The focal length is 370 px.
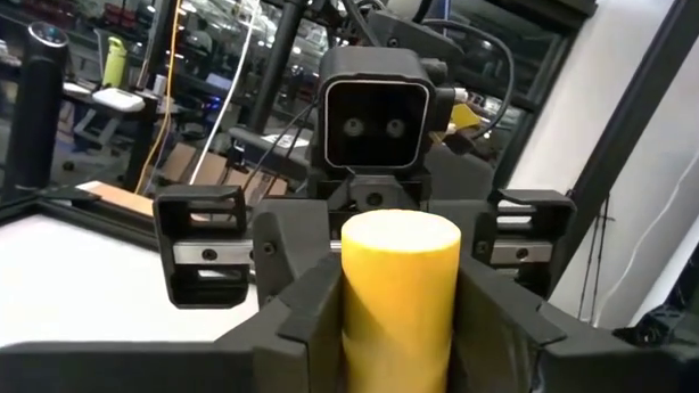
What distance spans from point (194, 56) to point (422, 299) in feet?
11.27

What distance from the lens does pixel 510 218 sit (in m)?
0.17

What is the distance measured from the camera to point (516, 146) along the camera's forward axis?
3.25m

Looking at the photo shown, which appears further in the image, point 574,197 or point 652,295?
point 652,295

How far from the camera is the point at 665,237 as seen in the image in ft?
8.13

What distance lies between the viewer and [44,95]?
1.39 metres

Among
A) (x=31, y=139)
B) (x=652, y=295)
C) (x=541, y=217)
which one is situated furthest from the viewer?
(x=652, y=295)

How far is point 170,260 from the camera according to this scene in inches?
6.23

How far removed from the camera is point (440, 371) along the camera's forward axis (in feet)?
0.30

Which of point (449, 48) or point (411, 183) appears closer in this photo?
point (411, 183)

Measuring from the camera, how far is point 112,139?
7.986 feet

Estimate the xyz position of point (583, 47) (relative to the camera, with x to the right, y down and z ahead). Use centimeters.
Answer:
(191.3, -121.8, 298.3)

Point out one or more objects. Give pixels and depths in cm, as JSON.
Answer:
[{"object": "yellow cylinder block", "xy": [401, 296], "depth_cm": 8.5}]

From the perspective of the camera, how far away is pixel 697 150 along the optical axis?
8.040 feet

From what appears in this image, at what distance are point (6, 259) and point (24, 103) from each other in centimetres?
133.9

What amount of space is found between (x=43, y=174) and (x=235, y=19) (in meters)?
2.07

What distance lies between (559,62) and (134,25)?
3376 mm

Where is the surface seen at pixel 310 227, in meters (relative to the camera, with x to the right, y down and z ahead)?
(-0.015, 0.012, 0.141)
